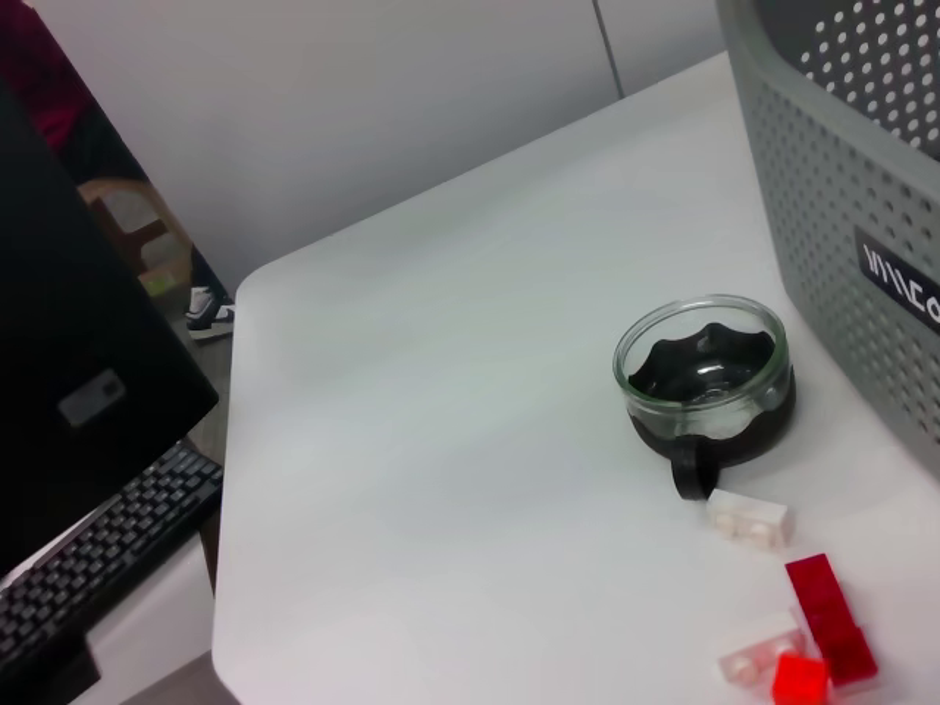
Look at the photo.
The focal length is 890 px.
How wide does the white block at pixel <758, 522> measure?
Answer:
0.7 in
Actual length of the white block at pixel <758, 522>, please.
Answer:
1.3 in
